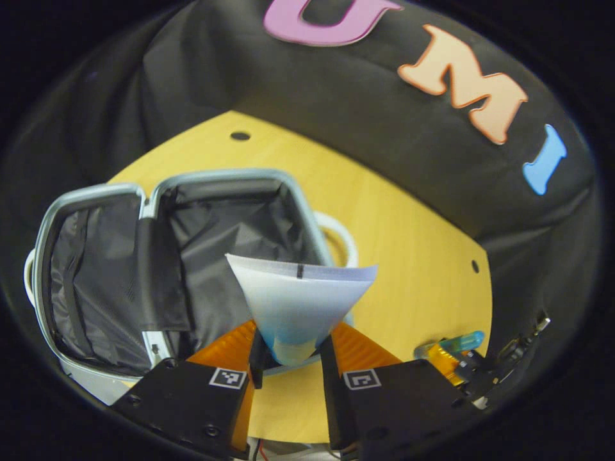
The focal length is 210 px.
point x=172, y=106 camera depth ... 50.4 centimeters.
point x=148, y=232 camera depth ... 18.6 centimeters.
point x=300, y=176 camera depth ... 44.8 centimeters.
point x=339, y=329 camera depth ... 11.8 centimeters.
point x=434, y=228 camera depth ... 51.8 centimeters.
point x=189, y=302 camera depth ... 21.9 centimeters.
